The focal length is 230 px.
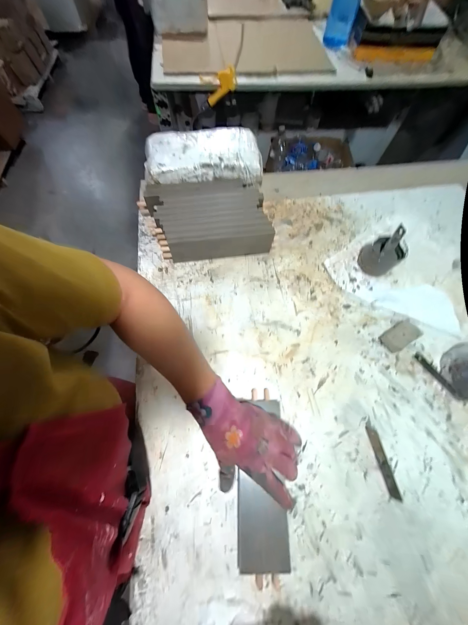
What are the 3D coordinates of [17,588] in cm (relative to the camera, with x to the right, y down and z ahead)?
(-12.5, 15.9, 13.1)

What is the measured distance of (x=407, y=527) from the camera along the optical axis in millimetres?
323

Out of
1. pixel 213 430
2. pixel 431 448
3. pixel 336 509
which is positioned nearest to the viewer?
pixel 213 430

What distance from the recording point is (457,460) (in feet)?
1.180

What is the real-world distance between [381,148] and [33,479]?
6.079 ft

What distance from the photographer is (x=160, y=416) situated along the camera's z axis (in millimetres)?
362

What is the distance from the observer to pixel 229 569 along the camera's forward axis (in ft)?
0.969

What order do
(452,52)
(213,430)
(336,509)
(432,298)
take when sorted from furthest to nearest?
(452,52)
(432,298)
(336,509)
(213,430)

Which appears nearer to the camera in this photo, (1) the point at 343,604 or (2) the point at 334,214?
(1) the point at 343,604

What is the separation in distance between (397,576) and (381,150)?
176.7 cm

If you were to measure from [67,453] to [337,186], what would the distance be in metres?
0.742

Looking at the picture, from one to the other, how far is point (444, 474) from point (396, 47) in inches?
51.09

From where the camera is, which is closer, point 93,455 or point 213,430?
point 93,455

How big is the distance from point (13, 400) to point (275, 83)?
3.742 feet

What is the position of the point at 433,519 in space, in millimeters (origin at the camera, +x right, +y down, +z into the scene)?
(288, 299, 328)

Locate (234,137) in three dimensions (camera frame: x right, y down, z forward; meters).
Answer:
(0.002, -0.375, 0.487)

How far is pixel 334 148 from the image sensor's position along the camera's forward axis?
1.260m

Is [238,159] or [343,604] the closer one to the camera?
[343,604]

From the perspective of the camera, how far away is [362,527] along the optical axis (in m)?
0.323

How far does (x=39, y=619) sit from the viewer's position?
13.6 centimetres

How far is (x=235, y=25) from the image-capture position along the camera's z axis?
3.342 feet

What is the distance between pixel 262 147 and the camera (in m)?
1.306

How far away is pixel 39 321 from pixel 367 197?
26.84 inches
